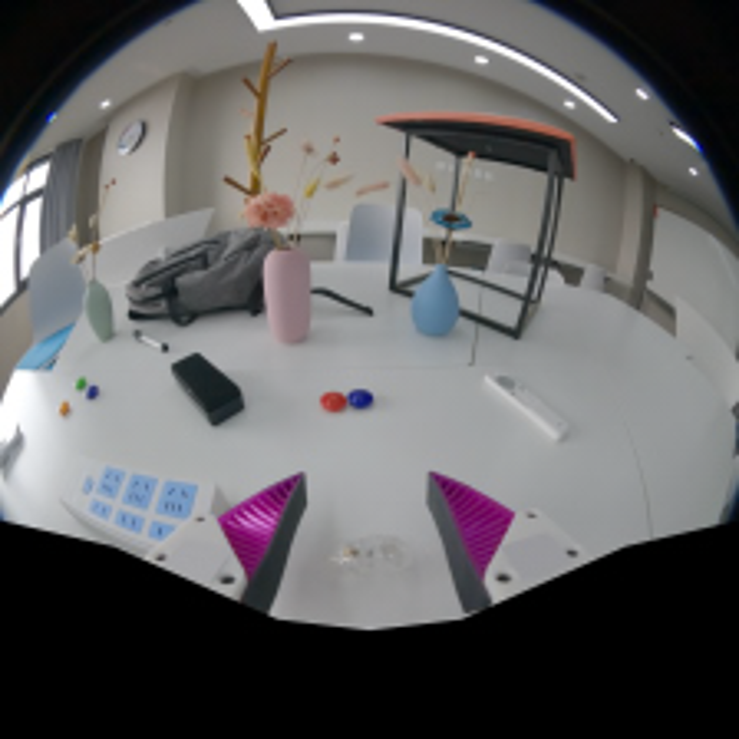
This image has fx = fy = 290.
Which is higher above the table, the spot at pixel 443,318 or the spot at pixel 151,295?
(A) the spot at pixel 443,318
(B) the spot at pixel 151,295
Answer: B
